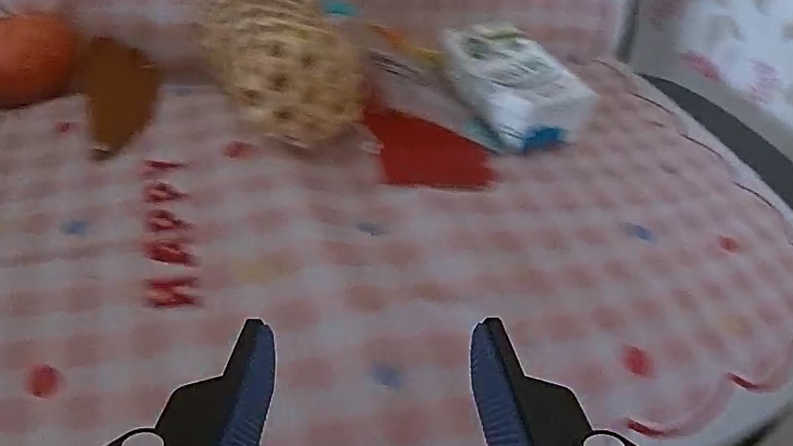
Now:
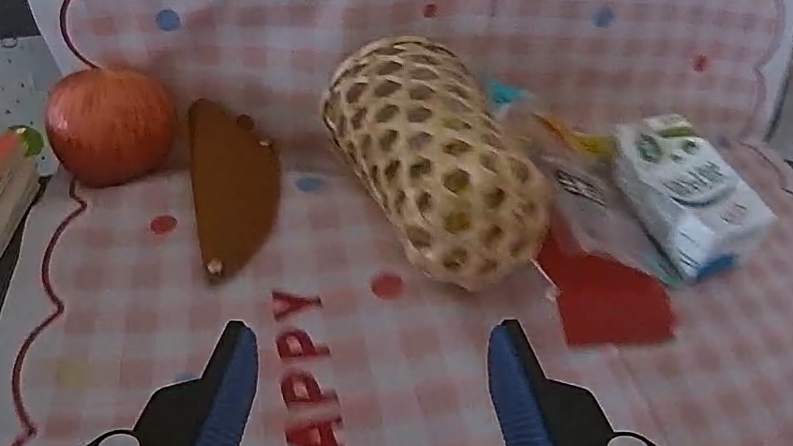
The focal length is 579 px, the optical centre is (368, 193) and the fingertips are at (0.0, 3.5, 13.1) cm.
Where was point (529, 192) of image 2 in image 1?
[337, 58]
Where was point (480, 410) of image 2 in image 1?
[304, 224]
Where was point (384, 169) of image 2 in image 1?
[230, 58]
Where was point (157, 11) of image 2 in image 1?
out of view
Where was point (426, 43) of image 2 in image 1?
out of view
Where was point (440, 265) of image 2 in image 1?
[272, 122]
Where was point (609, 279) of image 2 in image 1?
[427, 138]
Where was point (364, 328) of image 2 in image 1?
[216, 179]
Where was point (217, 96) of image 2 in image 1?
[112, 33]
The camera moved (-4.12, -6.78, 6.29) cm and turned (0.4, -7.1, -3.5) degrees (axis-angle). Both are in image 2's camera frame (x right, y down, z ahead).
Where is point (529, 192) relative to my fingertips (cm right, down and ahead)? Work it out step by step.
In image 1: (337, 58)
Lens distortion: small
Corrected for the turn = (337, 58) rotated by (-0.4, 7.1, 3.5) degrees = (417, 63)
Parallax in y = 63 − 192 = -129 px
Pixels from centre = 63 − 193 = -130 px
Depth = (focal length × move down − pixels from centre × move ahead) / parallax = (579 × (-6.78) − (-130) × 6.29) / (-129) = (-3925.62 − (-817.7)) / (-129) = -3107.92 / (-129) = 24.1 cm
Right of the camera ≈ 6.9 cm
Down from the camera ≈ 0.0 cm
From the fingertips = (right, down, depth) − fingertips = (6.9, 0.0, 24.1) − (0.0, 3.5, 13.1) = (6.9, -3.5, 11.0) cm
Would the fingertips close on that exact spot? no
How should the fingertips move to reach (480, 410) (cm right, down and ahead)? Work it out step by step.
In image 1: (304, 224)
Lens distortion: too large to triangulate
Estimated depth ≈ 21.4 cm
Right of the camera ≈ 4.4 cm
Down from the camera ≈ 8.6 cm
From the fingertips = (right, down, depth) − fingertips = (4.4, 8.6, 21.4) − (0.0, 3.5, 13.1) = (4.4, 5.1, 8.3) cm
Would the fingertips close on that exact spot? no
